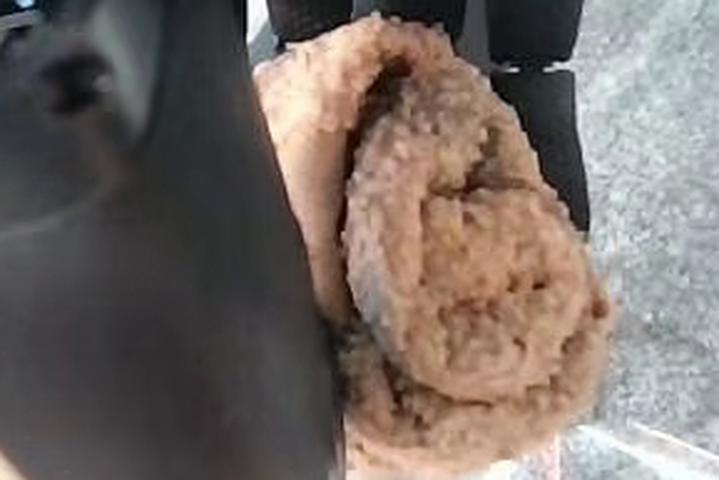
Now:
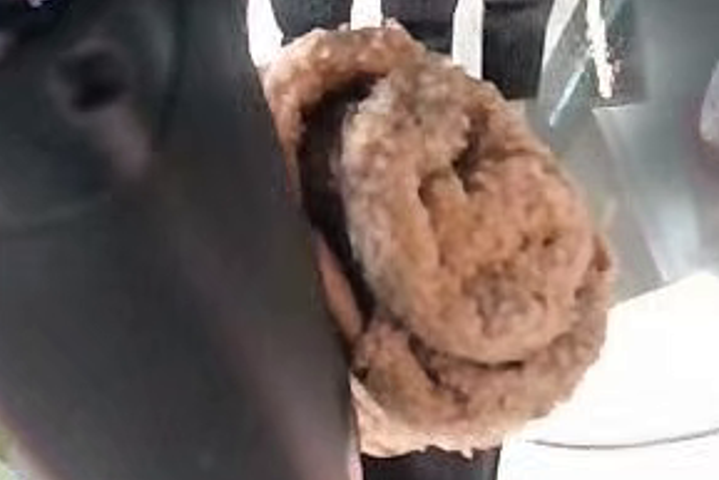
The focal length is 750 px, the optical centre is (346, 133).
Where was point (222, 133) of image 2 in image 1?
on the gripper
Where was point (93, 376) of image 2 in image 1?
on the gripper
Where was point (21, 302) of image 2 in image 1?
on the gripper
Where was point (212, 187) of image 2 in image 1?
on the gripper
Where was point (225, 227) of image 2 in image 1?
on the gripper
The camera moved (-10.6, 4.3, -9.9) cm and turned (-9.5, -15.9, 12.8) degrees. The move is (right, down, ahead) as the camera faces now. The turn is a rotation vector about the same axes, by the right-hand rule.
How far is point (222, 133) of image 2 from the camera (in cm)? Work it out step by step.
Same point in image 1: it moves with the camera, so can't triangulate
Estimated depth ≈ 7.6 cm
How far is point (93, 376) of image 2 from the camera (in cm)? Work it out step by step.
Same point in image 1: it moves with the camera, so can't triangulate
Estimated depth ≈ 8.0 cm
